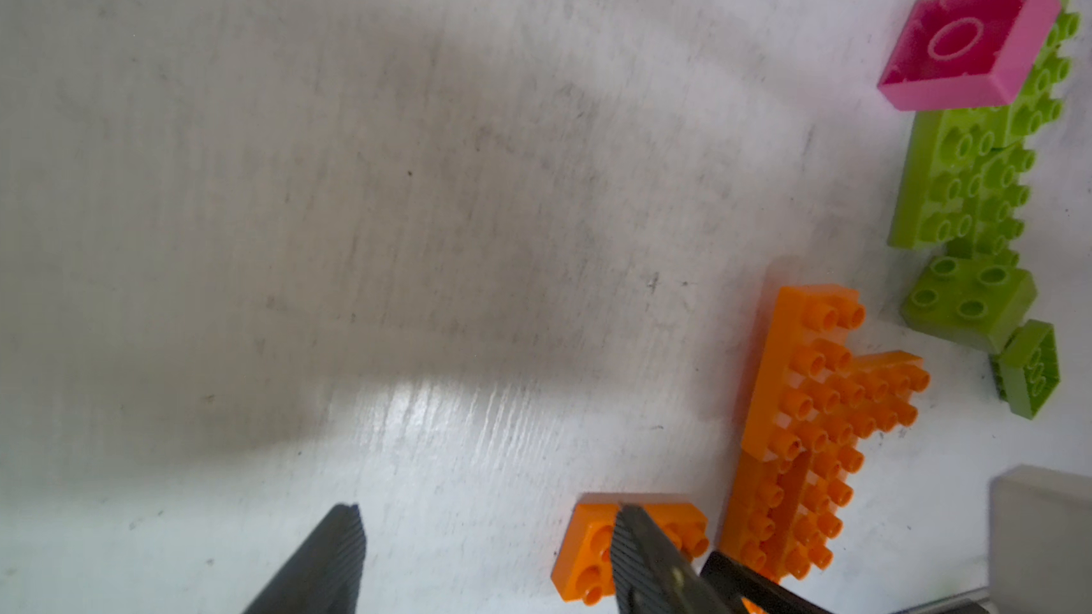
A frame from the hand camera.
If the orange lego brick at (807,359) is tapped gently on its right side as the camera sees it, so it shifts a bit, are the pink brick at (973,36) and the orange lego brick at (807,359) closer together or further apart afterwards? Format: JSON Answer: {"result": "further apart"}
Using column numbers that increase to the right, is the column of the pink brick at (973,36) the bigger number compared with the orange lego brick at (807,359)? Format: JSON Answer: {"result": "yes"}
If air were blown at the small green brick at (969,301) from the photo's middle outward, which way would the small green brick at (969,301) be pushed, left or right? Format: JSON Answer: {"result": "right"}
